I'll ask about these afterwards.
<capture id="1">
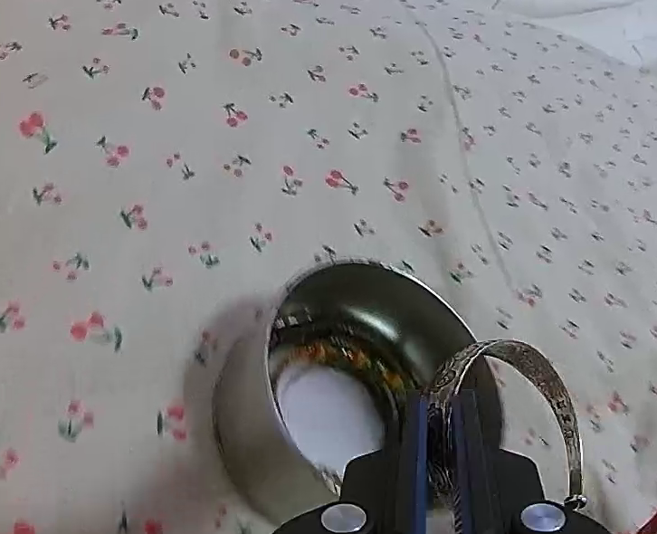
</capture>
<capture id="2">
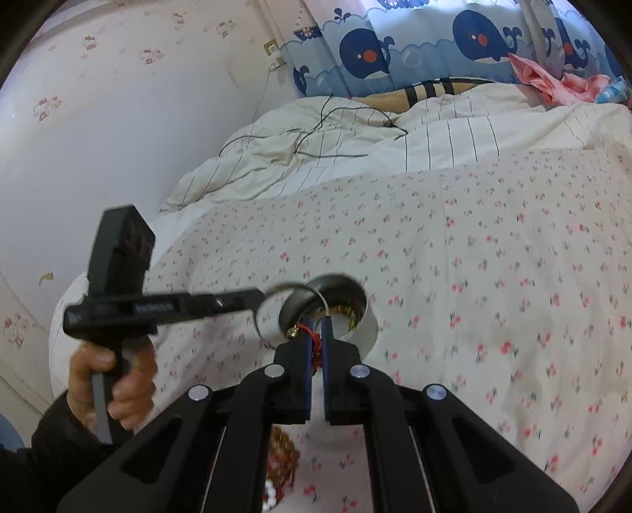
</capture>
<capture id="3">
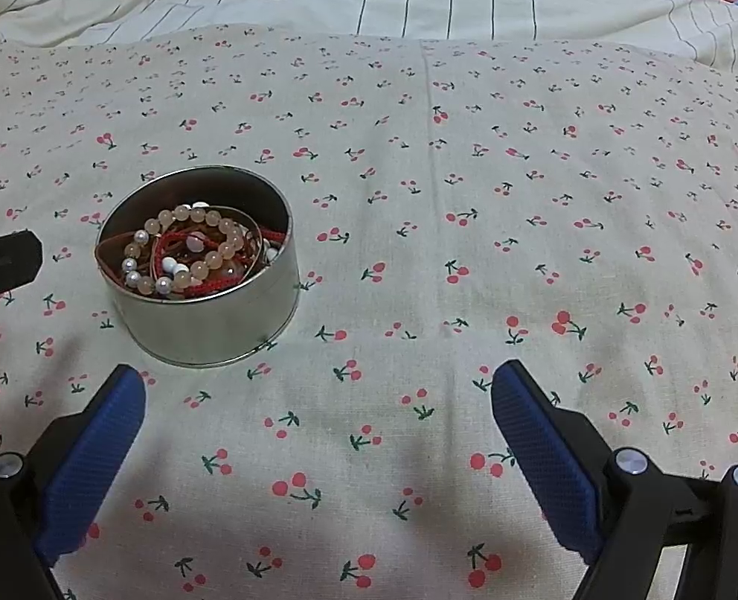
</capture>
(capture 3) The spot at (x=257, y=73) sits 14.8 inches from the camera.
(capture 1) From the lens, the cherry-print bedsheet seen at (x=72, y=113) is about 8.6 inches away.
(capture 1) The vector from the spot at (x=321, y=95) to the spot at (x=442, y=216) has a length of 3.9 inches.
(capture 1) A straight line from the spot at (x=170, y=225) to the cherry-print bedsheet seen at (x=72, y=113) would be 2.7 inches long.
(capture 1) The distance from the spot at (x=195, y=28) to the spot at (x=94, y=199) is 5.1 inches.
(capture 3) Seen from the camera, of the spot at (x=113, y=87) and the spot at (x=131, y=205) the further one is the spot at (x=113, y=87).
